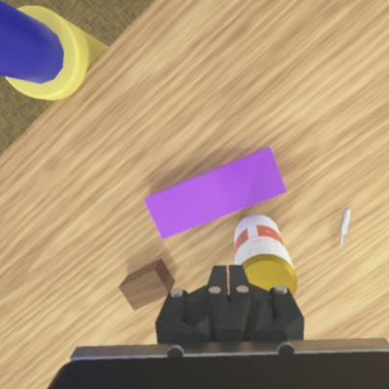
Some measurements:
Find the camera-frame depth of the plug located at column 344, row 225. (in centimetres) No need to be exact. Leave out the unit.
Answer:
36
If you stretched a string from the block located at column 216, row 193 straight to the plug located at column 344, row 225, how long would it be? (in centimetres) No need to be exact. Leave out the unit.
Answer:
16
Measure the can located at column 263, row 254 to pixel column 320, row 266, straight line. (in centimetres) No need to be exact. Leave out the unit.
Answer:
17
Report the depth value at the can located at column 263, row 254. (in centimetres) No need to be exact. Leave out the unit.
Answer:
26
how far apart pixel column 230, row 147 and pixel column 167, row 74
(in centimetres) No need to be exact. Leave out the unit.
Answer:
11
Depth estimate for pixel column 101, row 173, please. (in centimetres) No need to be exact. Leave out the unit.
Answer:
40
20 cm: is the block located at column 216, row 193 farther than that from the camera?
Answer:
yep
